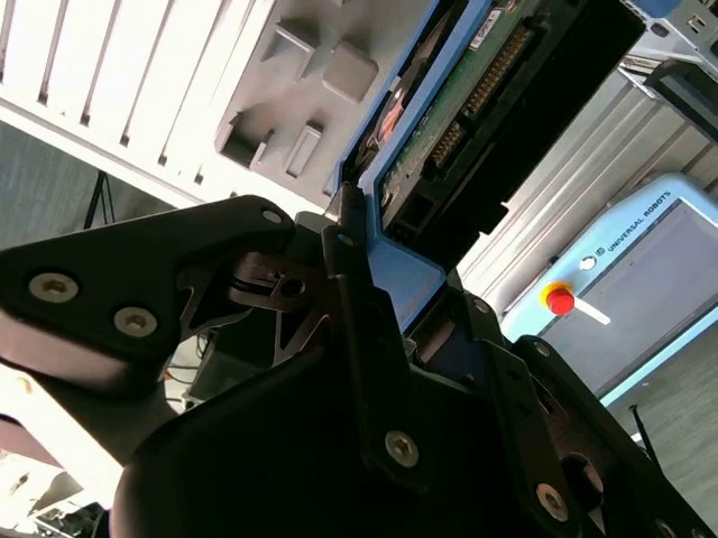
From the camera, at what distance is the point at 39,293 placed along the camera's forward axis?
68 millimetres

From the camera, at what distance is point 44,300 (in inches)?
2.64

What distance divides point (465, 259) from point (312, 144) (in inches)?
8.70

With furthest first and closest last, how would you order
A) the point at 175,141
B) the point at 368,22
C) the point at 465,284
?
the point at 465,284 → the point at 175,141 → the point at 368,22

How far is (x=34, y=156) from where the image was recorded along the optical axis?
128.1cm

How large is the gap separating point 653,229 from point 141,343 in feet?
1.741

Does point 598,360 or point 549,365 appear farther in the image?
point 598,360

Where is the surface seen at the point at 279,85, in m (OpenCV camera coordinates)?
(-0.073, -0.168, 0.414)

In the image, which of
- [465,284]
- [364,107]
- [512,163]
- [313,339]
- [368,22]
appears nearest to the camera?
[313,339]

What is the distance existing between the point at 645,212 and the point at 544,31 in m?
0.424

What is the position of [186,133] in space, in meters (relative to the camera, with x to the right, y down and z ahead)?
(-0.172, -0.132, 0.445)

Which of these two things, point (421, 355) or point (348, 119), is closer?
point (421, 355)

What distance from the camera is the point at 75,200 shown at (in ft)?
4.431

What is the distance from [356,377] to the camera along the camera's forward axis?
0.077 metres

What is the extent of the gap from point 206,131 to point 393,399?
430 millimetres

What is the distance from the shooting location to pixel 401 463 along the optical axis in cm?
6.6

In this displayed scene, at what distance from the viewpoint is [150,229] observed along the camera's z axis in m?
0.090

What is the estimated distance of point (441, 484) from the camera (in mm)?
72

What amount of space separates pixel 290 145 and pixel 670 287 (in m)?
0.460

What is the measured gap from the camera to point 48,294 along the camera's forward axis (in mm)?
68

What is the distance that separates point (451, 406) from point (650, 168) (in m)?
0.492

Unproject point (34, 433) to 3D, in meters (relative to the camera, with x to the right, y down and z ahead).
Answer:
(-0.053, 0.027, 0.072)

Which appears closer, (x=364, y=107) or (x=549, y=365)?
(x=549, y=365)
